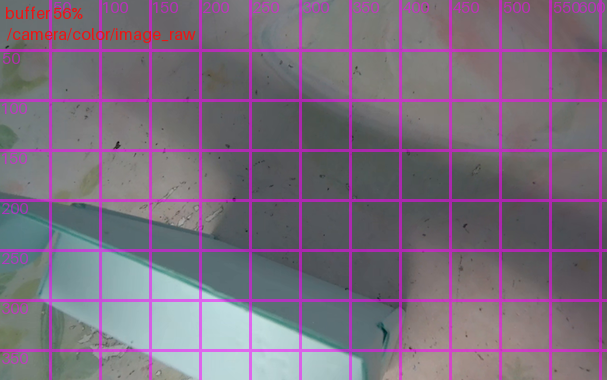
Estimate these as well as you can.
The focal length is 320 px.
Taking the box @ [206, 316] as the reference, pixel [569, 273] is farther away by four centimetres.
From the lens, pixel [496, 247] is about nineteen centimetres away.
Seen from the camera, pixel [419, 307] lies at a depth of twenty centimetres.
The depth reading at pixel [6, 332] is thirty-one centimetres.
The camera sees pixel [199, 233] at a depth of twenty-six centimetres.
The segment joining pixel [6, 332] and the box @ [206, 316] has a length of twenty-eight centimetres.
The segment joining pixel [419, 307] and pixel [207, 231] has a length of seventeen centimetres.
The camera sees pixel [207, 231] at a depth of twenty-six centimetres.
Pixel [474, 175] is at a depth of twenty centimetres.
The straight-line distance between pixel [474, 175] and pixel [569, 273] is eight centimetres.
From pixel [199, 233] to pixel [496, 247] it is twenty-one centimetres.
